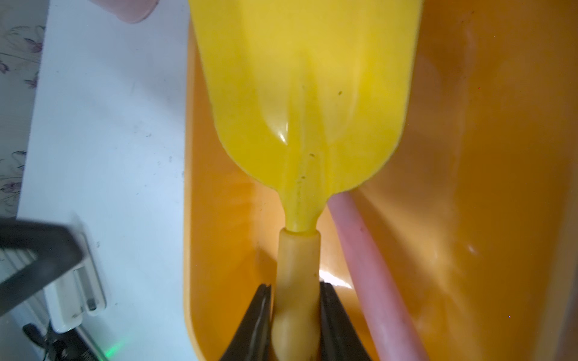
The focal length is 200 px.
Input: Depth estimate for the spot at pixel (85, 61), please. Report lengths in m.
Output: around 0.238 m
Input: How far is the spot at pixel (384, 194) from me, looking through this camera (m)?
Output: around 0.138 m
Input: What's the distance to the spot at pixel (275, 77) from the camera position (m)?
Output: around 0.071 m
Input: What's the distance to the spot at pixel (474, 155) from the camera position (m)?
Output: around 0.119 m
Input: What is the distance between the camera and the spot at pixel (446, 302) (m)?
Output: around 0.132 m
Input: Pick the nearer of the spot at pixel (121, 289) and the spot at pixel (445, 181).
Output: the spot at pixel (445, 181)
